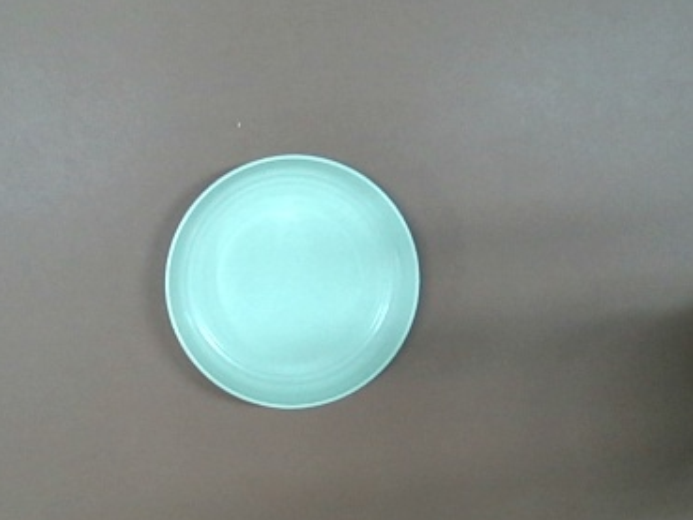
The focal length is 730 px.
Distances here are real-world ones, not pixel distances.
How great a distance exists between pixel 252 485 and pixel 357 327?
148 millimetres

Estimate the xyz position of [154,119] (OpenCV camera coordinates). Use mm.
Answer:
(-139, -102, 522)

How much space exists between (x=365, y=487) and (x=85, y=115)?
35.0cm

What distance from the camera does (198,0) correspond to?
1.699 ft

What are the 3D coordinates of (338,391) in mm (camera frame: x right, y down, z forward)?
(-6, 97, 536)

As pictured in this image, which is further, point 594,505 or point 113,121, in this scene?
point 594,505

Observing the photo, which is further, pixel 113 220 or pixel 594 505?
pixel 594 505

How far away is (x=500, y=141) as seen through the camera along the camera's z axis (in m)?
0.55

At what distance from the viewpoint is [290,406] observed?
1.755 ft

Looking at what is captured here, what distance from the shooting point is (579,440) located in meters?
0.58

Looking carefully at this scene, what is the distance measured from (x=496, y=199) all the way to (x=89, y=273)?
30.7 cm

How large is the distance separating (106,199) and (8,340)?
130 mm

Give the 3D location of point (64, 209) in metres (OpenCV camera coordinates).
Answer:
(-0.207, -0.037, 0.520)

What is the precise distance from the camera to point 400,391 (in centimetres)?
56.0

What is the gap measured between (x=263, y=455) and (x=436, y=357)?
15.2cm

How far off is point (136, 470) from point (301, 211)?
236 mm

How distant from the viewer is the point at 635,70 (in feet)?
1.82

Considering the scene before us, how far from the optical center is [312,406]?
21.20 inches

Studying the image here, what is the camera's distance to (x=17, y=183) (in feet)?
1.69

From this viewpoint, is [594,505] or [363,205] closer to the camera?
[363,205]

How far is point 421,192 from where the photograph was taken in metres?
0.55
